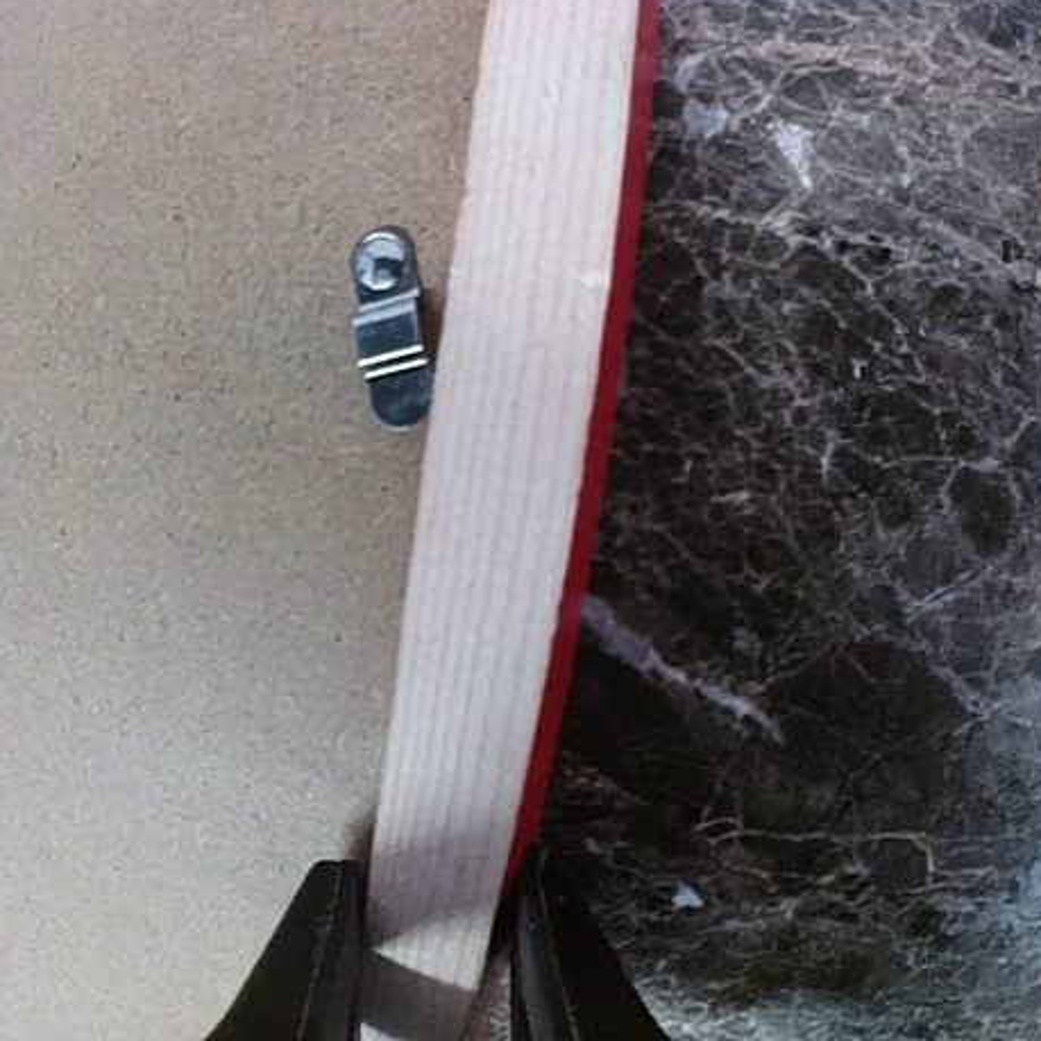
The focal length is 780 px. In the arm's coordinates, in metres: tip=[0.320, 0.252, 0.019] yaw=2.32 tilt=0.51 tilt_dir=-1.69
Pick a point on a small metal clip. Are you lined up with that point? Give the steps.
Small metal clip: pixel (395, 370)
Where the gripper would land: (436, 891)
Offset right in the picture ≈ -0.002 m
Offset up in the picture ≈ 0.066 m
Picture right, in the arm's axes = (cos(yaw), sin(yaw)) = (cos(2.32), sin(2.32)) = (-0.681, 0.732)
Picture up, in the arm's axes = (-sin(yaw), cos(yaw)) = (-0.732, -0.681)
Move = offset right × picture right + offset up × picture up = -0.002 × (-0.681, 0.732) + 0.066 × (-0.732, -0.681) = (-0.047, -0.046) m
New position = tip + move = (0.320, 0.252) + (-0.047, -0.046) = (0.273, 0.206) m
Length of the move = √((-0.047)² + (-0.046)²) = 0.066 m
Lined up (within 0.02 m)? 0.066 ≥ 0.02, so no
